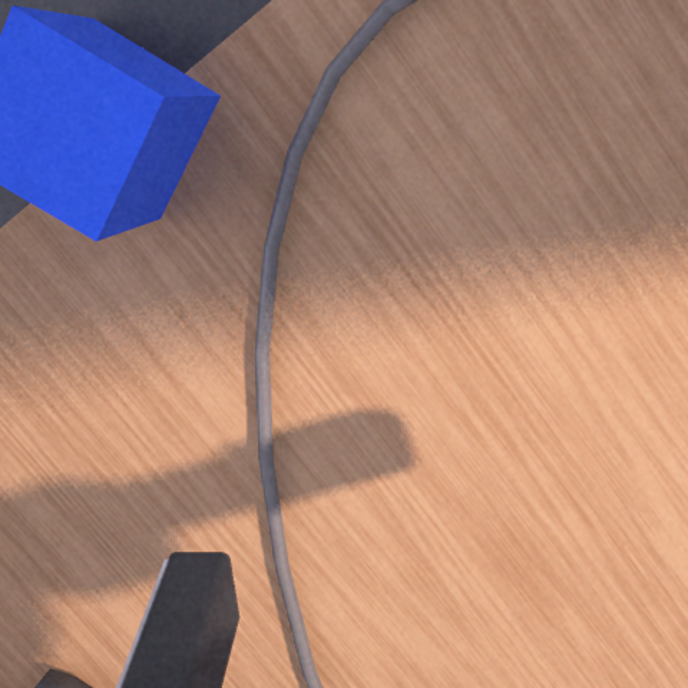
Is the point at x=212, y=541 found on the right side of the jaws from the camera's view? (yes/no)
no
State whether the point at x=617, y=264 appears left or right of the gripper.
I'd say right.
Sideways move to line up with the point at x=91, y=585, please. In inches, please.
About 3.6in left, I think.
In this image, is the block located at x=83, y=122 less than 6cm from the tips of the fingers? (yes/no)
no
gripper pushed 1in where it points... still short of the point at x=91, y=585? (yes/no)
yes
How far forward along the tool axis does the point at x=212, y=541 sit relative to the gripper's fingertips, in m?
Something like 0.061m.
